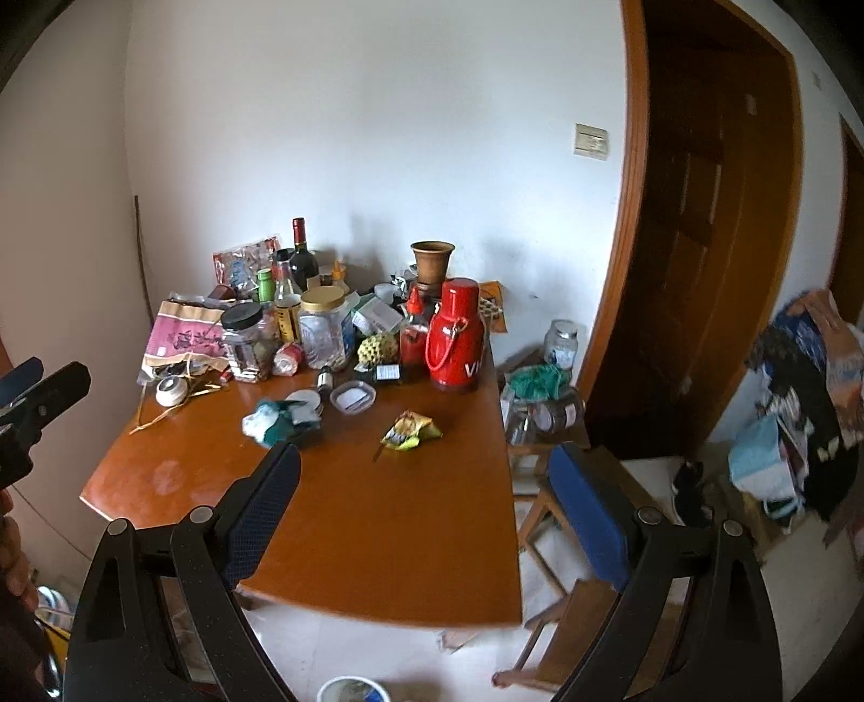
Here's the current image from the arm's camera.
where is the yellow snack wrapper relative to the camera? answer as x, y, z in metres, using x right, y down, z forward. (-0.020, 0.112, 0.499)
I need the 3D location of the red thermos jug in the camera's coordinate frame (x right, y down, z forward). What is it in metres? (0.056, -0.039, 0.526)
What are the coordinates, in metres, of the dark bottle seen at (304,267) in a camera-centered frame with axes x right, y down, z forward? (-0.255, -0.194, 0.662)
